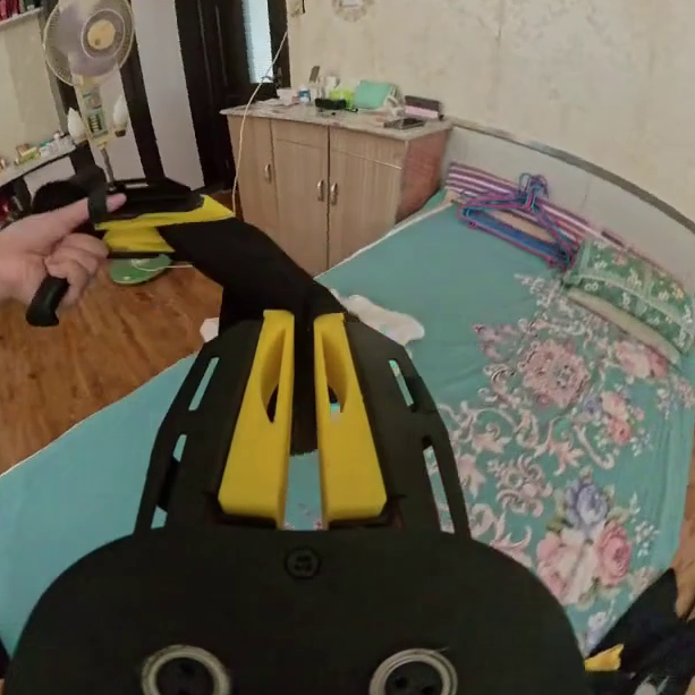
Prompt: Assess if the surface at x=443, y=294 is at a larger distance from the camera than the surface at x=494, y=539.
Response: Yes.

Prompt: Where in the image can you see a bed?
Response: x=476, y=293

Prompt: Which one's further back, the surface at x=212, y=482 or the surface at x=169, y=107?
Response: The surface at x=169, y=107.

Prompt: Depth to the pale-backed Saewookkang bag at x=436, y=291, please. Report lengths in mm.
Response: No pale-backed Saewookkang bag visible.

